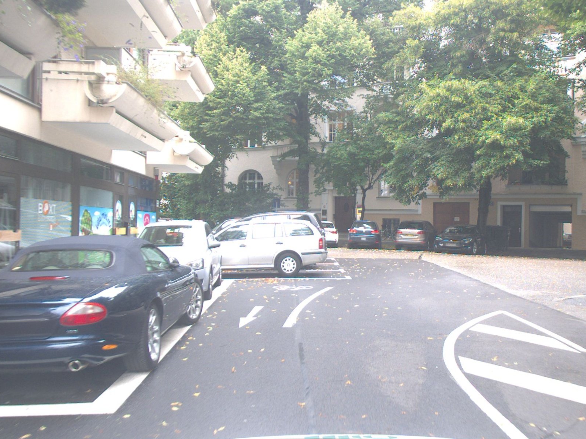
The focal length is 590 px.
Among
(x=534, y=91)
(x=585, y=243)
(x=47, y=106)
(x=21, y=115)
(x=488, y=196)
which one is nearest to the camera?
(x=21, y=115)

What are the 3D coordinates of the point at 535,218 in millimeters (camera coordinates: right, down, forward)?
(16314, -84, 39062)

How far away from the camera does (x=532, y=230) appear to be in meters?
37.7

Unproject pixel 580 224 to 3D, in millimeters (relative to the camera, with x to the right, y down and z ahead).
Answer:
(17337, 281, 34946)

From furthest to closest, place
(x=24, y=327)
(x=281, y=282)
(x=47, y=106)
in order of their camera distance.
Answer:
(x=281, y=282), (x=47, y=106), (x=24, y=327)

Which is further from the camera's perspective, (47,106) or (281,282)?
(281,282)

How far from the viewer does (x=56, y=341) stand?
4.86 metres

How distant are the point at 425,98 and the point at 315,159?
9.43 m

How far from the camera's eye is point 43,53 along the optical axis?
8.35 metres

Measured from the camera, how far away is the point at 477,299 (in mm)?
11244

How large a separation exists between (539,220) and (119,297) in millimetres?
41192

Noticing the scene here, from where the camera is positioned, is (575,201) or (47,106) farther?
(575,201)

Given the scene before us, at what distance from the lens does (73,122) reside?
11949mm

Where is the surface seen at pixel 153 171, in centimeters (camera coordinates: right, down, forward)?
(-500, -164, 2149)

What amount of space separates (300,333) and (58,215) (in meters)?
7.74

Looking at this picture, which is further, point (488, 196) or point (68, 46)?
point (488, 196)

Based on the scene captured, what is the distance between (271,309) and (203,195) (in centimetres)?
2966

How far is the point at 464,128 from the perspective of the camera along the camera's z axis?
2618cm

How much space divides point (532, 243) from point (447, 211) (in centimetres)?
571

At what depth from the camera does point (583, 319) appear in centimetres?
925

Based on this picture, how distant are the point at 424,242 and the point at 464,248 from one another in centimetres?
251

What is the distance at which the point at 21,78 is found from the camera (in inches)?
322

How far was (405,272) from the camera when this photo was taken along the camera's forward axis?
16625 mm
